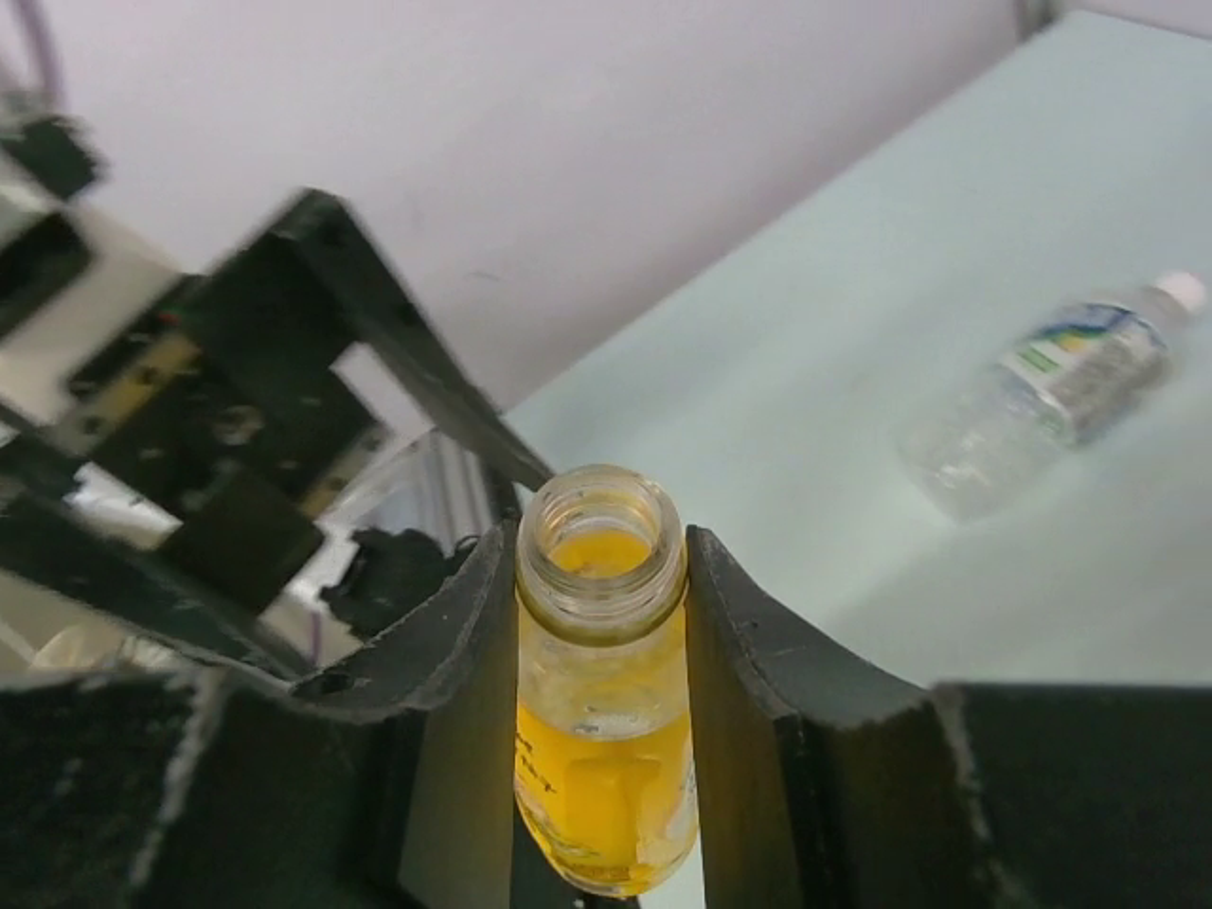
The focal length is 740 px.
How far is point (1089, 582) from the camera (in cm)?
42.1
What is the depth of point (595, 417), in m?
0.734
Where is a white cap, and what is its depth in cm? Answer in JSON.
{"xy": [1184, 288], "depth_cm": 44.3}
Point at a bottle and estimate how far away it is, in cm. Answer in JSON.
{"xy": [1074, 374], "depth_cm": 42.9}
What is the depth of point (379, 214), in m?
0.701
